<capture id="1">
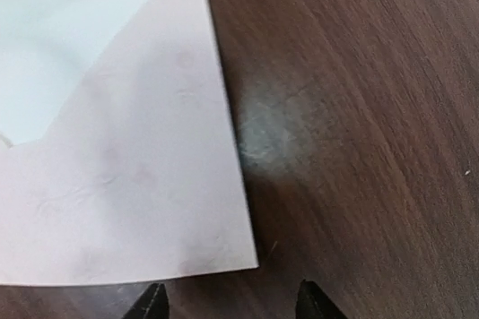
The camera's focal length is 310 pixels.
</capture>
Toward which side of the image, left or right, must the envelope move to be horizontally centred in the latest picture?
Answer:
Right.
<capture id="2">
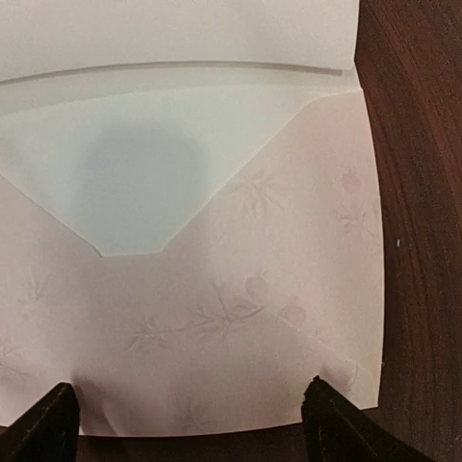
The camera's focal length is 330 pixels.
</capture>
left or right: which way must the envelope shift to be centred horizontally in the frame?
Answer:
Right.
